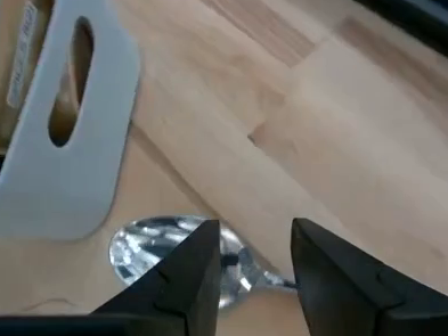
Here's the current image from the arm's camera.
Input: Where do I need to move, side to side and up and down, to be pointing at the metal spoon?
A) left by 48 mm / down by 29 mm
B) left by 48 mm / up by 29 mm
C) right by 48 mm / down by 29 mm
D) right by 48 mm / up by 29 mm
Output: A
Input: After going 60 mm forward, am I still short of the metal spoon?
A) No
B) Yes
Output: A
